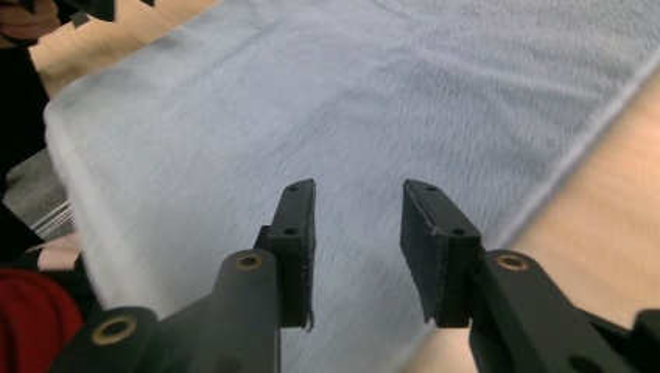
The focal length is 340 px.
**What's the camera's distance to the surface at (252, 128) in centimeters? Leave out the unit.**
24.1

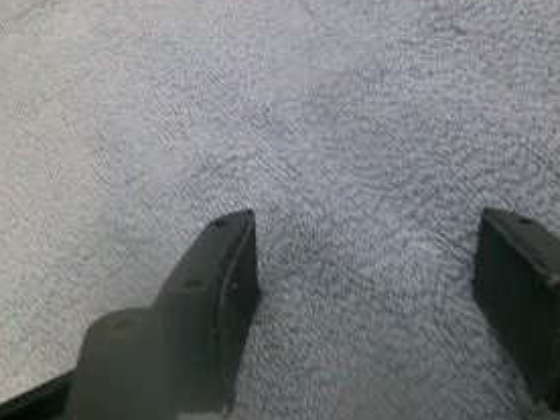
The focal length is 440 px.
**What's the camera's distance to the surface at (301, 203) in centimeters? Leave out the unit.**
14.6

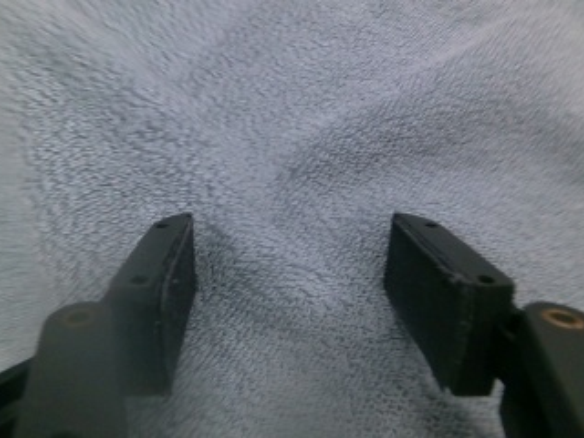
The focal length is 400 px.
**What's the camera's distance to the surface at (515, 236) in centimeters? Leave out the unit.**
14.5

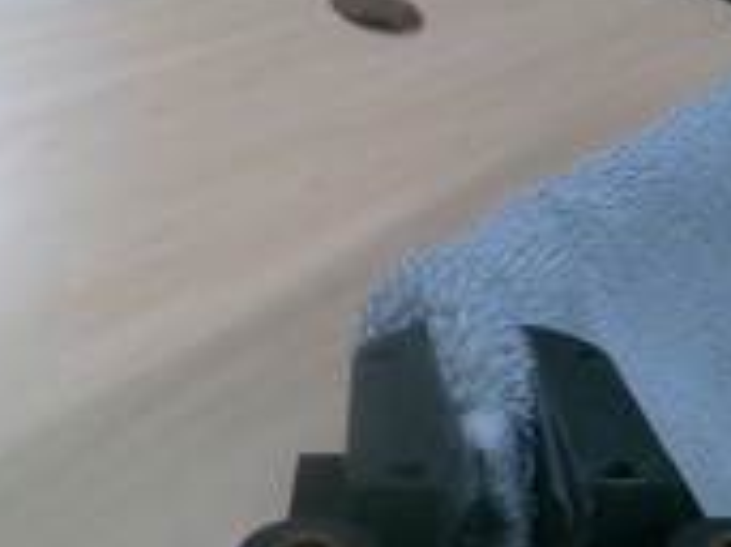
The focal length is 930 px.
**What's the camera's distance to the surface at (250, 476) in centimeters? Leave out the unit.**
26.0

